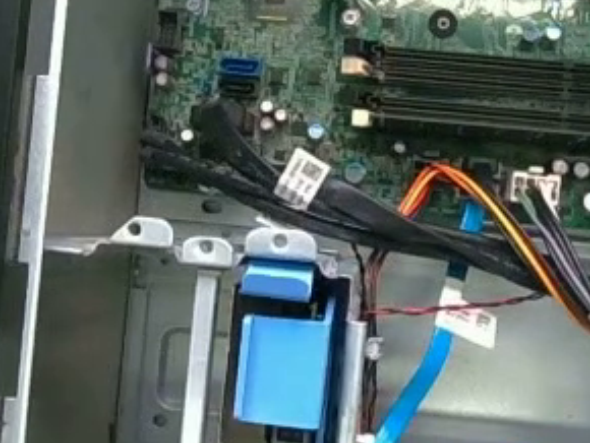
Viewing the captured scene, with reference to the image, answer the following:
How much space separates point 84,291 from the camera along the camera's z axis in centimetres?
30.0

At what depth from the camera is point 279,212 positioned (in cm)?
28.2

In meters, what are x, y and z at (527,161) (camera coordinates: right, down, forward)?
(0.094, -0.024, 0.322)

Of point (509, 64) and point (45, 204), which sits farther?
point (509, 64)

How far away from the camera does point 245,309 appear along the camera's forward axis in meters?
0.199

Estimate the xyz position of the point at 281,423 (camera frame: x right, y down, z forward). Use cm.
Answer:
(-0.3, 4.9, 19.7)

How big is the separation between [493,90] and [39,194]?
198 mm

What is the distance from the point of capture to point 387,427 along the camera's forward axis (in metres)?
0.280

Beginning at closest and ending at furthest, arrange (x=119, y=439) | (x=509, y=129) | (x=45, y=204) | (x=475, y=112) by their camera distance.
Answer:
1. (x=45, y=204)
2. (x=509, y=129)
3. (x=475, y=112)
4. (x=119, y=439)

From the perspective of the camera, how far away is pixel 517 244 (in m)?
0.279

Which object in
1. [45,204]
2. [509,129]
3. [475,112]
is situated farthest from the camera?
[475,112]

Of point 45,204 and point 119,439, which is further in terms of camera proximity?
point 119,439

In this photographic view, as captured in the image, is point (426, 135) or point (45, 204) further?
point (426, 135)

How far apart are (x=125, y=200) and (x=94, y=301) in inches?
1.64

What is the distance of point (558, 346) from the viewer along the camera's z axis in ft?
1.133

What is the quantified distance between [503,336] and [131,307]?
0.163 metres

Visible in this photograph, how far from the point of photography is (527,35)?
0.324 metres

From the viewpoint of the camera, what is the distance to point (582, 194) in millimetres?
324

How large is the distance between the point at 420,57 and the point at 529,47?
4.6cm

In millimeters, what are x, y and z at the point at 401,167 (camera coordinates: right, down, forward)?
(44, -22, 333)

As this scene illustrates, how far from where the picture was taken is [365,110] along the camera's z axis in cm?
31.5

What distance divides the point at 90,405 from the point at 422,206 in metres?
0.149

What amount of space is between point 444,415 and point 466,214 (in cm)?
10.2
